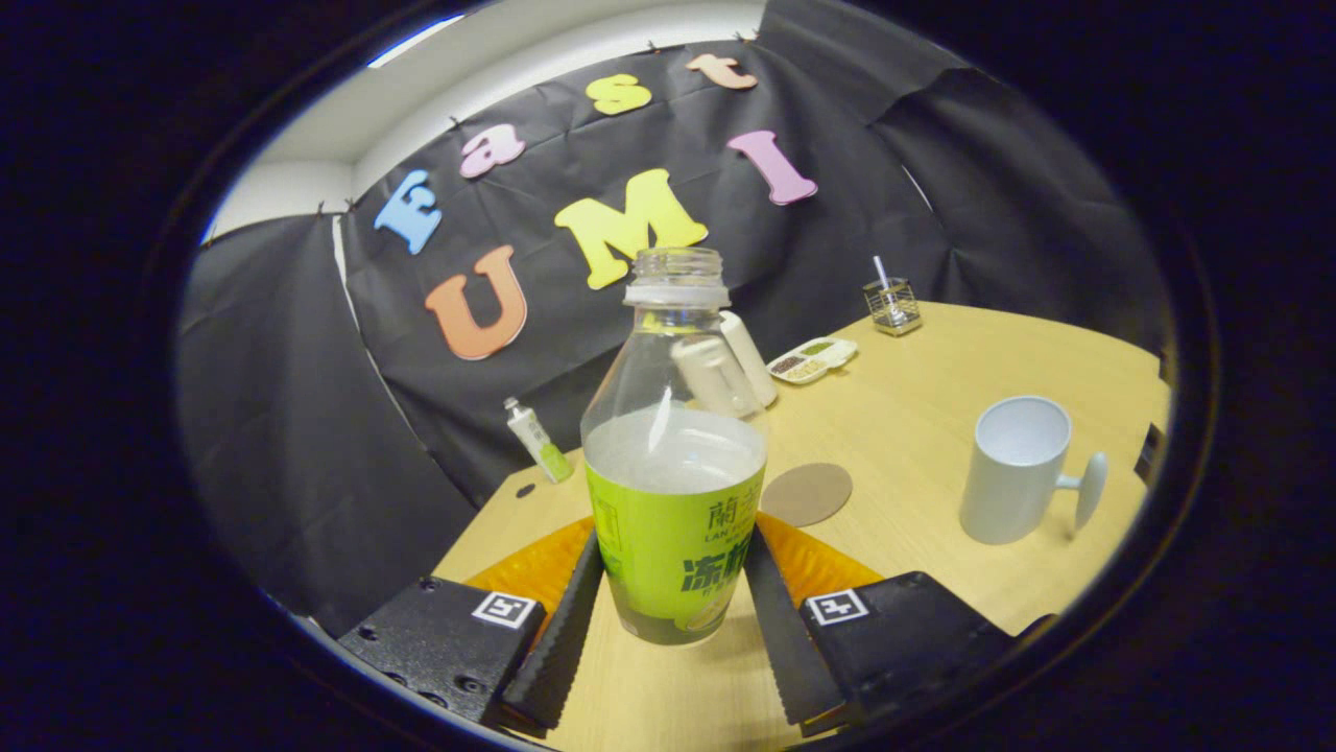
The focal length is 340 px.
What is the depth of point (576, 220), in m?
0.738
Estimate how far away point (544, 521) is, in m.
0.468
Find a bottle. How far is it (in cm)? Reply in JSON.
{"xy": [674, 416], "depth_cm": 9.4}
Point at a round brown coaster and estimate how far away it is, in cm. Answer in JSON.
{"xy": [805, 497], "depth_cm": 29.3}
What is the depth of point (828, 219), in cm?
73.7
